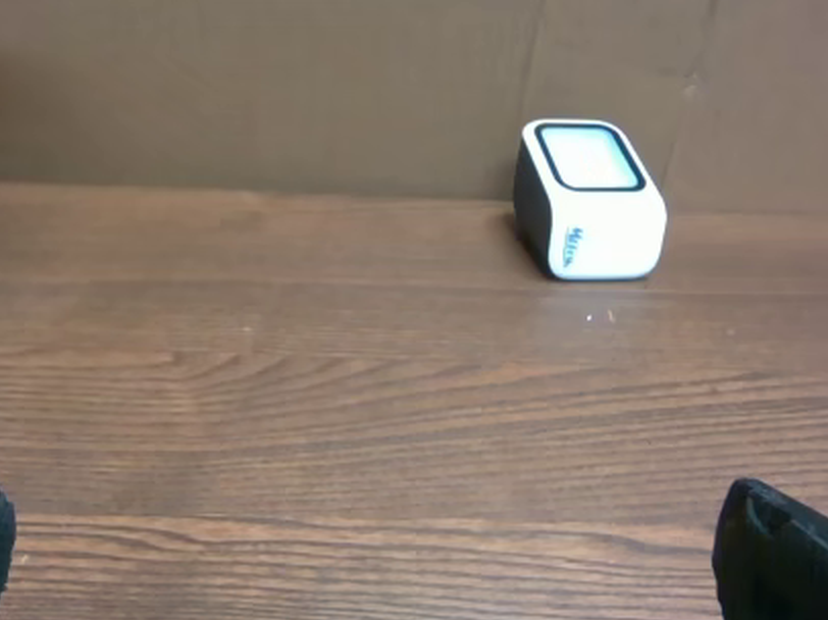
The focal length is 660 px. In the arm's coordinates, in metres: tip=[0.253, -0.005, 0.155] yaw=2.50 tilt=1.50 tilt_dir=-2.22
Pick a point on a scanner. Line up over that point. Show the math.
Scanner: at (592, 200)
Going straight down, the gripper lands: below the picture
Offset right in the picture ≈ 0.181 m
Offset up in the picture ≈ 0.386 m
Picture right, in the arm's axes = (cos(yaw), sin(yaw)) = (cos(2.50), sin(2.50)) = (-0.801, 0.598)
Picture up, in the arm's axes = (-sin(yaw), cos(yaw)) = (-0.598, -0.801)
Move = offset right × picture right + offset up × picture up = 0.181 × (-0.801, 0.598) + 0.386 × (-0.598, -0.801) = (-0.376, -0.201) m
Goal = tip + move = (0.253, -0.005) + (-0.376, -0.201) = (-0.123, -0.206) m
Length of the move = √((-0.376)² + (-0.201)²) = 0.426 m
Already lined up (within 0.02 m)? 0.426 ≥ 0.02, so no
